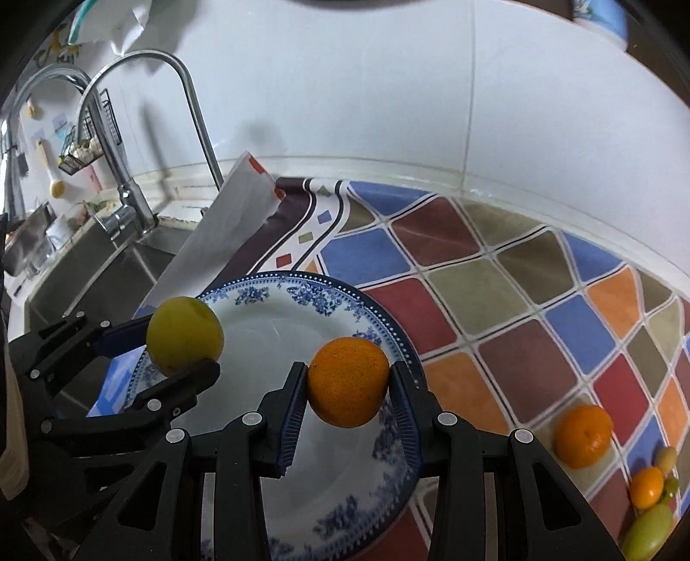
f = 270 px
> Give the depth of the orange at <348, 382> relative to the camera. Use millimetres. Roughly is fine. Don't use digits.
One hundred four millimetres
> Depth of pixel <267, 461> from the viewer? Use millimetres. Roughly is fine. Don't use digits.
Sixty-three millimetres
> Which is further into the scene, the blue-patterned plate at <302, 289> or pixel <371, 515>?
The blue-patterned plate at <302, 289>
